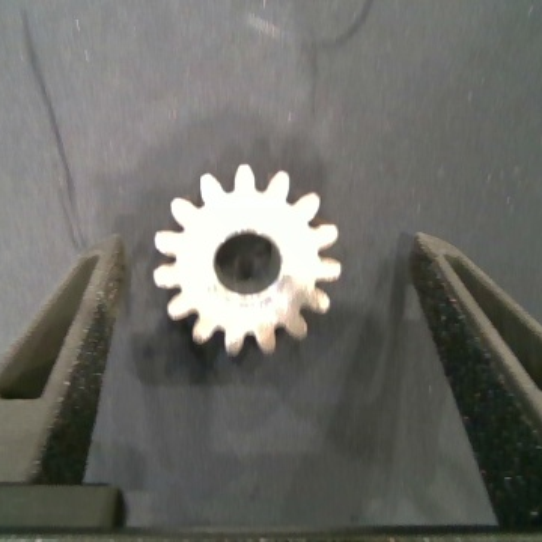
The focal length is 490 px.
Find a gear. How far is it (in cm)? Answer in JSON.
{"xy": [247, 270], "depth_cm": 12.1}
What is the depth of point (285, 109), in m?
0.126
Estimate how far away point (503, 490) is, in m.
0.081
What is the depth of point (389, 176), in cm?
12.9
